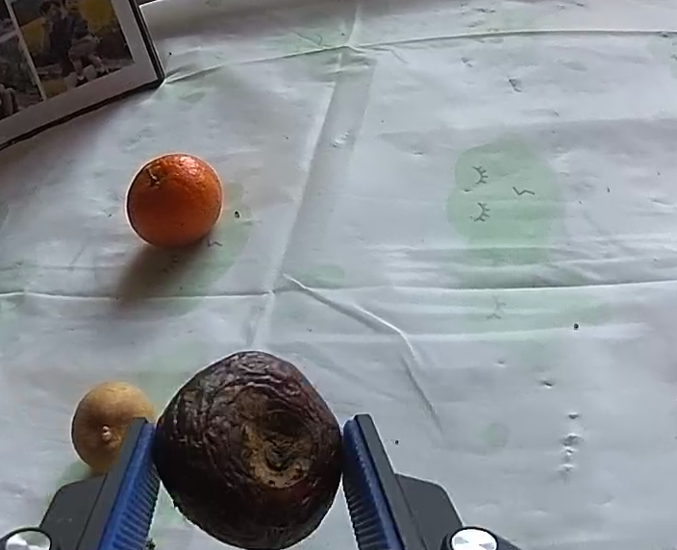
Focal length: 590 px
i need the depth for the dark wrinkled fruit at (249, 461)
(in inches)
roughly 4.1 inches
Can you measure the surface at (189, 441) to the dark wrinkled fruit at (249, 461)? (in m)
roughly 0.012 meters
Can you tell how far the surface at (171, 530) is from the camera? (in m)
roughly 0.147 meters
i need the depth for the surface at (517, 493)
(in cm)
roughly 13.7 centimeters
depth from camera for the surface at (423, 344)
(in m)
roughly 0.175 meters
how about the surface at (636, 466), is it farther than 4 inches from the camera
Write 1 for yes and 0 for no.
1
